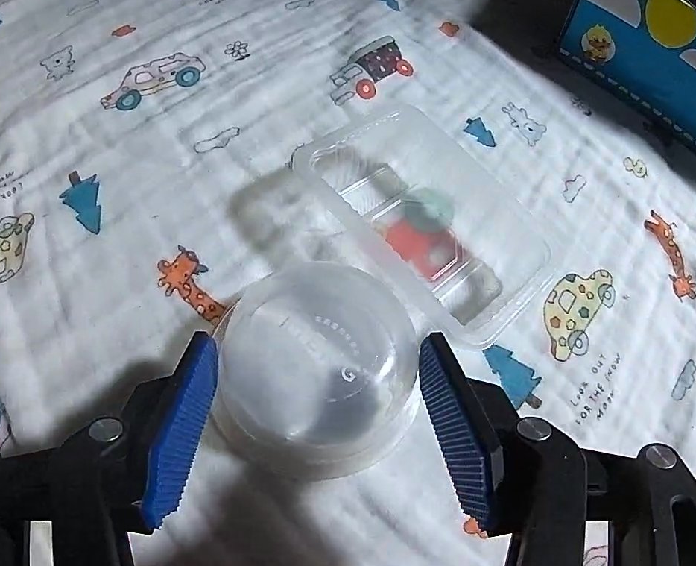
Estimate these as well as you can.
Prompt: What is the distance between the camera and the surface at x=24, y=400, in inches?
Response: I'd say 4.8 inches.

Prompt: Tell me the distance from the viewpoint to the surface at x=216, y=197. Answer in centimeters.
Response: Approximately 16.7 centimeters.

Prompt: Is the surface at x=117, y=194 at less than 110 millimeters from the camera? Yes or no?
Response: no

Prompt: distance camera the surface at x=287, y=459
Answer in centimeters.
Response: The depth is 12.5 centimeters.

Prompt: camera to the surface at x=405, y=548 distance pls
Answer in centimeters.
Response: The depth is 12.4 centimeters.

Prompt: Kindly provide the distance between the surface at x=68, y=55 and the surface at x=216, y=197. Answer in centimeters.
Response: It's about 13.4 centimeters.

